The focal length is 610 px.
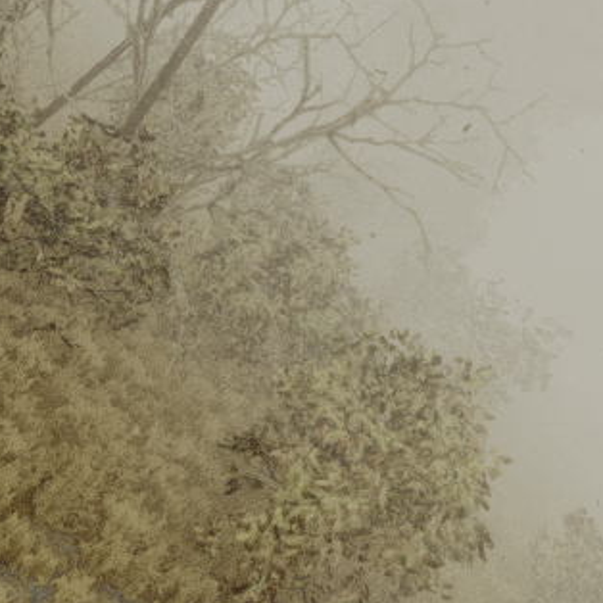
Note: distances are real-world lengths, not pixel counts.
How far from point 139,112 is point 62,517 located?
474 cm

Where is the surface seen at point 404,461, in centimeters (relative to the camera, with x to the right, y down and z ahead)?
(102, 161, 624)

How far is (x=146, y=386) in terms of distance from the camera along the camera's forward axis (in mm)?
7606

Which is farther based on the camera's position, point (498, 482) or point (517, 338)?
point (517, 338)

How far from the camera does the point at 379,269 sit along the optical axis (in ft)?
94.6

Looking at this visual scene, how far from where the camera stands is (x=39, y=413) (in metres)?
6.53

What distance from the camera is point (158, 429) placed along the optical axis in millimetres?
7618

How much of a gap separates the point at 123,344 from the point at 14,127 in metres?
3.14

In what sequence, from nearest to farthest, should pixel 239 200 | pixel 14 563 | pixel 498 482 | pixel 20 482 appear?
pixel 14 563 < pixel 20 482 < pixel 239 200 < pixel 498 482

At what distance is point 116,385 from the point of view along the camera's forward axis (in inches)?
289

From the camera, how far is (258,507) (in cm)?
770

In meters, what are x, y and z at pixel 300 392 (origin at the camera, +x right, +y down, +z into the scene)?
(-0.03, 1.00, 6.75)

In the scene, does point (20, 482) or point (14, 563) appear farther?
point (20, 482)

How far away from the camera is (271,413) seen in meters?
7.96

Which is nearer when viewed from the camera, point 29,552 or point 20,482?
point 29,552

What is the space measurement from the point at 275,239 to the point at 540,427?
25.0 metres

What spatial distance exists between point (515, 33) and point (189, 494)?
88.3 ft

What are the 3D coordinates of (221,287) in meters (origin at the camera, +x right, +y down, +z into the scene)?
(-1.25, -0.22, 9.38)

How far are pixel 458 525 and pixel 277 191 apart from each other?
7.96 m

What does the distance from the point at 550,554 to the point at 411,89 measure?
2203 cm

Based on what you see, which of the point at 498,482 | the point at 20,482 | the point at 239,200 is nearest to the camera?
the point at 20,482

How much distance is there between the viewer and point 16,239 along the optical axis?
745 cm

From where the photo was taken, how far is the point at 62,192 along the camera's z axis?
7.00 meters
